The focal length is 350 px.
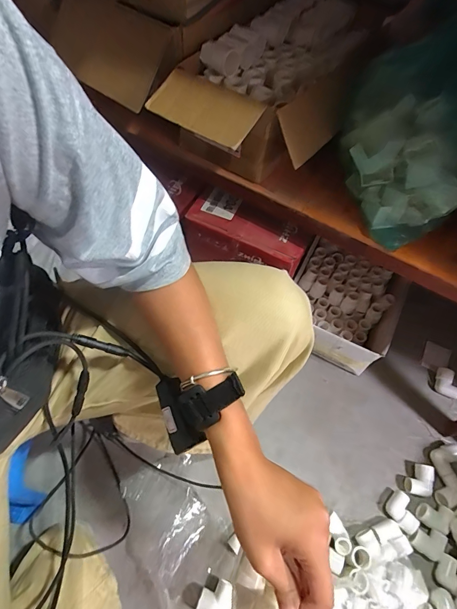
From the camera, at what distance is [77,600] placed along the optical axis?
1.512 ft

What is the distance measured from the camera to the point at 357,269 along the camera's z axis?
0.819 metres

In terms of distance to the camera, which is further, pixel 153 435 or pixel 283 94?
pixel 153 435

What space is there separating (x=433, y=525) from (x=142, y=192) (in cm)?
74.1

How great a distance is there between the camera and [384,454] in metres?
0.713

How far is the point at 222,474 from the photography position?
0.291 meters

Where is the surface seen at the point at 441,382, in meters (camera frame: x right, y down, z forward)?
(0.460, 0.167, 0.771)

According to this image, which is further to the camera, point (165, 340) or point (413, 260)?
point (413, 260)

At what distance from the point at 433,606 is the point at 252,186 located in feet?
2.425

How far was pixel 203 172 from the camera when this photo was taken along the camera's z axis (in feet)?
1.972

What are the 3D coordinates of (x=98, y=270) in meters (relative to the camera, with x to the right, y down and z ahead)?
(-0.117, -0.031, 0.312)

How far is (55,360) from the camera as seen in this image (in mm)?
395

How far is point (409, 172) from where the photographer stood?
490mm

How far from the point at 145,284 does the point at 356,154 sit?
0.380 meters

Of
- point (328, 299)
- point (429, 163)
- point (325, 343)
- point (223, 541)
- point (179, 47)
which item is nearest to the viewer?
point (429, 163)

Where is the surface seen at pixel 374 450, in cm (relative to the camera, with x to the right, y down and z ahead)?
(29.2, 29.1, 71.6)

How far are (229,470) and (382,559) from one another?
502mm

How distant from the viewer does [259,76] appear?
562mm

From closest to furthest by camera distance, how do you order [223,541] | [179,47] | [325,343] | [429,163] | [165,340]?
[165,340] < [429,163] < [179,47] < [223,541] < [325,343]

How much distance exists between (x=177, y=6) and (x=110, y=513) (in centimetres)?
81.7

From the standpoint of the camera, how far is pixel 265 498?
282 millimetres

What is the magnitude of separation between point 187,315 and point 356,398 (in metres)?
0.579
